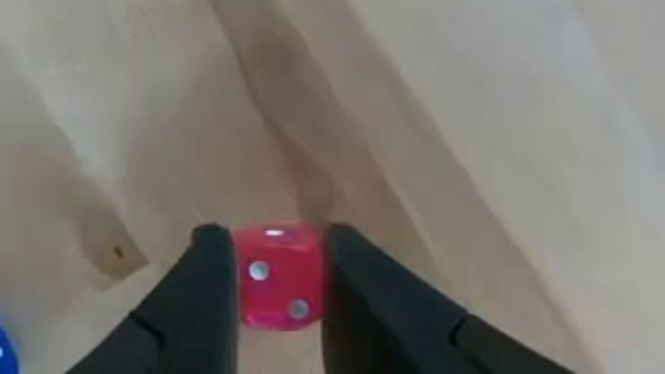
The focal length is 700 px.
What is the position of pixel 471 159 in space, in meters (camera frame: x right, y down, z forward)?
(0.024, -0.005, 0.130)

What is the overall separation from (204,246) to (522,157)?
64 mm

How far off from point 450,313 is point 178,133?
2.41 inches

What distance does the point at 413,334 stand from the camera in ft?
0.241

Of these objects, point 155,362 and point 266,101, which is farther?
point 266,101

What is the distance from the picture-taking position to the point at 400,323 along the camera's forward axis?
0.247ft

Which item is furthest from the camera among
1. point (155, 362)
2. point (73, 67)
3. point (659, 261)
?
point (659, 261)

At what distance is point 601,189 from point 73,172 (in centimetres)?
9.5

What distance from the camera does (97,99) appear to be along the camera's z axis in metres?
0.117

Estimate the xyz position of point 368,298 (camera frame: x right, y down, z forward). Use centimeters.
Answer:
(0.4, 1.3, 8.2)

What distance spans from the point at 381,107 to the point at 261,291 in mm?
40

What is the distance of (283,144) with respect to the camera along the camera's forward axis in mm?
124

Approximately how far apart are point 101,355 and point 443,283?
0.079 metres

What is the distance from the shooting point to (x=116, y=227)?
0.395ft

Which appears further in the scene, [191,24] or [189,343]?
[191,24]

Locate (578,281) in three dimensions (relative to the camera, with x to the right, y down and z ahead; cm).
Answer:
(4.4, 1.7, 13.7)

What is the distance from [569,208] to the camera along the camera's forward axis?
0.135 m

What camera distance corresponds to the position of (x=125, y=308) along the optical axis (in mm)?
123

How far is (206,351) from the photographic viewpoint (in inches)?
2.65

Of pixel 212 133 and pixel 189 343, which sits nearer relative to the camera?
pixel 189 343

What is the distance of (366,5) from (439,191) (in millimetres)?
36

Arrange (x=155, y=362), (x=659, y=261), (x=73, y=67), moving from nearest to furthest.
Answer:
(x=155, y=362)
(x=73, y=67)
(x=659, y=261)

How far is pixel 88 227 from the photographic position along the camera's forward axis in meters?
0.120
